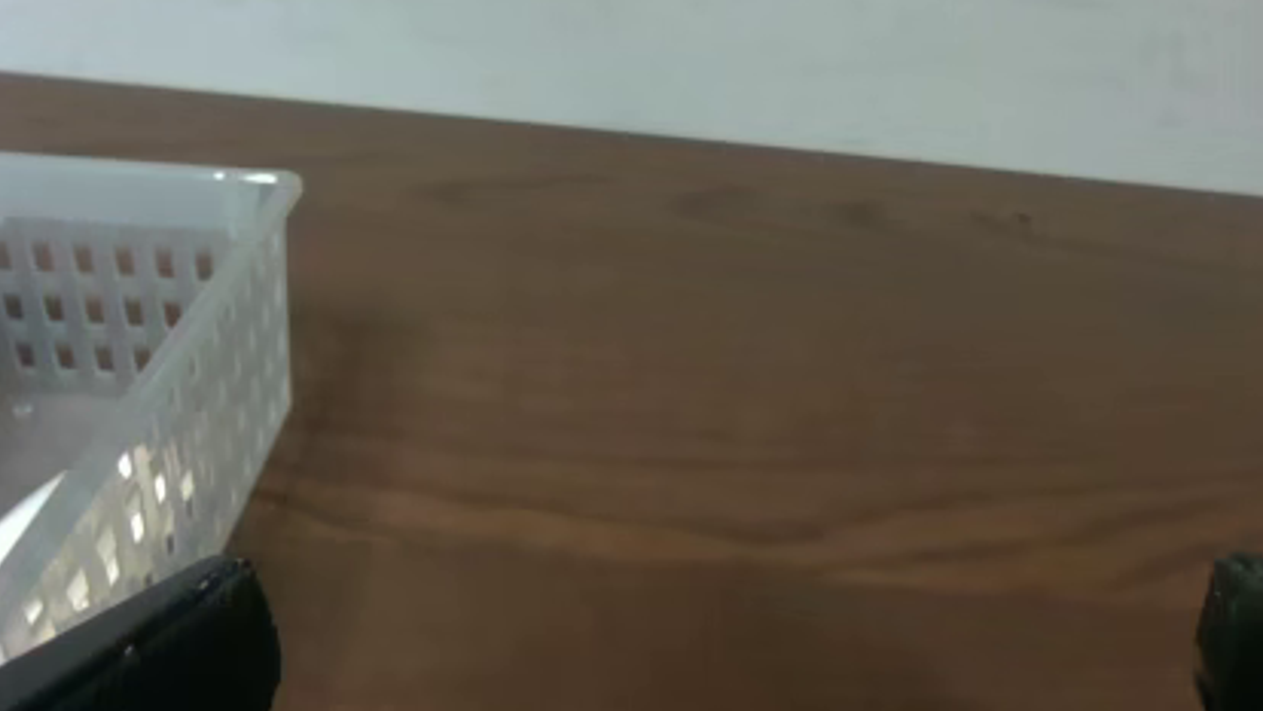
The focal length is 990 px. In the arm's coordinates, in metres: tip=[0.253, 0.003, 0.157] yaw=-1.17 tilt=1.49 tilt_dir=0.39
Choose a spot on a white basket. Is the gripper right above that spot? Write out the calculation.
White basket: pixel (16, 324)
Spot straight below the gripper: below the picture
Error right in the picture ≈ -0.237 m
Error up in the picture ≈ 0.224 m
Picture right, in the arm's axes = (cos(yaw), sin(yaw)) = (cos(-1.17), sin(-1.17)) = (0.390, -0.921)
Picture up, in the arm's axes = (-sin(yaw), cos(yaw)) = (0.921, 0.390)
Move = error right × picture right + error up × picture up = -0.237 × (0.390, -0.921) + 0.224 × (0.921, 0.390) = (0.114, 0.306) m
Goal = tip + move = (0.253, 0.003) + (0.114, 0.306) = (0.367, 0.309) m
Distance to move = √(0.114² + 0.306²) = 0.327 m
Lined up (within 0.02 m)? 0.327 ≥ 0.02, so no
